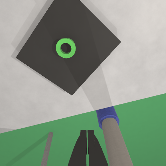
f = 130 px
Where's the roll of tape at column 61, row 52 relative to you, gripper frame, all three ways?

6.8 cm to the left, 2.1 cm up, 29.0 cm forward

